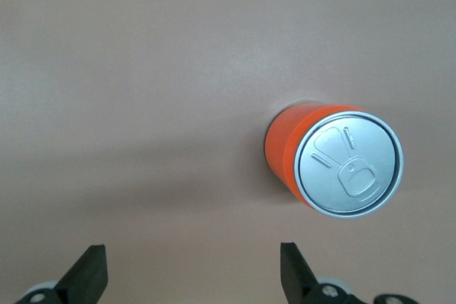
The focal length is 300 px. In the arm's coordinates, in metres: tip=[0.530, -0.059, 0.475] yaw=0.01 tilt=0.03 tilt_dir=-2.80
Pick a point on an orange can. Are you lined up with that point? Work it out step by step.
Orange can: at (336, 154)
Going straight down, the gripper lands at: (211, 140)
Offset right in the image ≈ 0.189 m
Offset up in the image ≈ 0.002 m
Image right, in the arm's axes = (cos(yaw), sin(yaw)) = (cos(0.01), sin(0.01)) = (1.000, 0.010)
Image up, in the arm's axes = (-sin(yaw), cos(yaw)) = (-0.010, 1.000)
Move = offset right × image right + offset up × image up = 0.189 × (1.000, 0.010) + 0.002 × (-0.010, 1.000) = (0.189, 0.004) m
Target = tip + move = (0.530, -0.059) + (0.189, 0.004) = (0.719, -0.055) m
Distance to move = √(0.189² + 0.004²) = 0.189 m
Lined up (within 0.02 m)? 0.189 ≥ 0.02, so no
